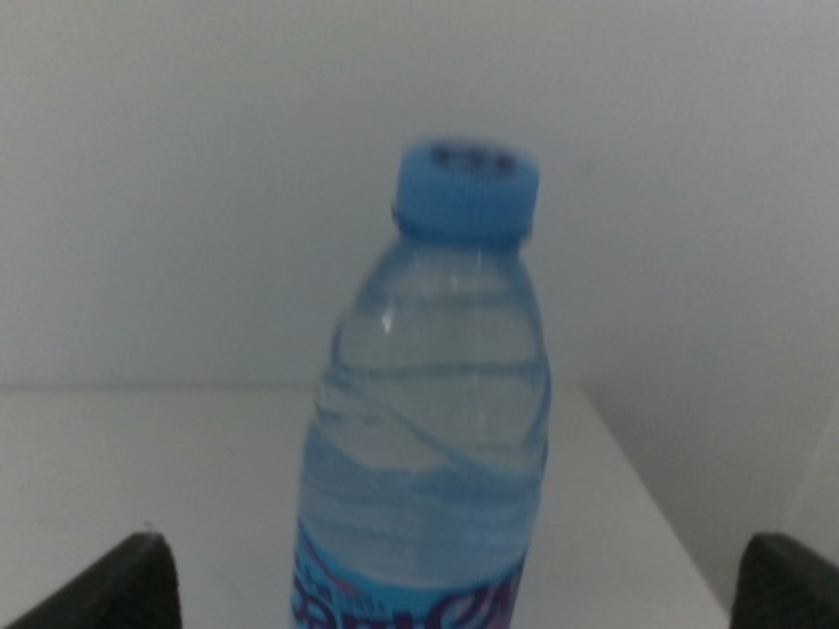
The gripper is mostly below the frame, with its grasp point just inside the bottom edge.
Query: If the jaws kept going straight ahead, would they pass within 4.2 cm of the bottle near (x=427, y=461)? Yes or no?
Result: yes
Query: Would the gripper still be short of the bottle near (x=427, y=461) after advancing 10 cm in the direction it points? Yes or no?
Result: no
